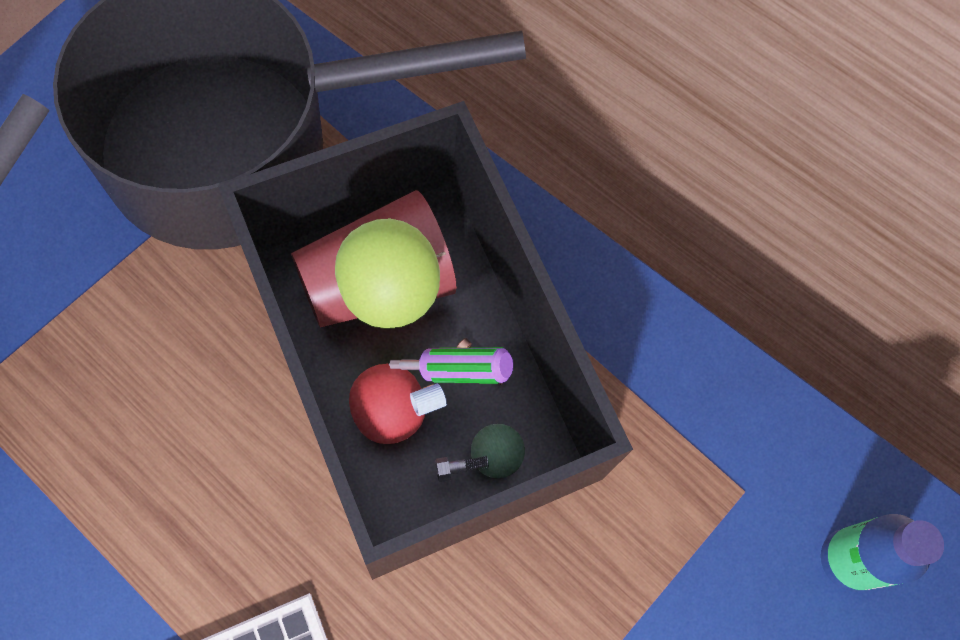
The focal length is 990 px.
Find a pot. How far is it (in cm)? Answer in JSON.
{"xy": [211, 101], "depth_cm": 89.3}
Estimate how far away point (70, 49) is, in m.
0.783
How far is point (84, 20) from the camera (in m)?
0.785
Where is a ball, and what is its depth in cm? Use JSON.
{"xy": [499, 450], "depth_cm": 76.4}
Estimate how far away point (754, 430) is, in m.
0.832
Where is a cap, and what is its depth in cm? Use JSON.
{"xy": [428, 399], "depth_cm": 74.3}
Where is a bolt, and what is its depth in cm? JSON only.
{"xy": [458, 466], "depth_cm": 75.5}
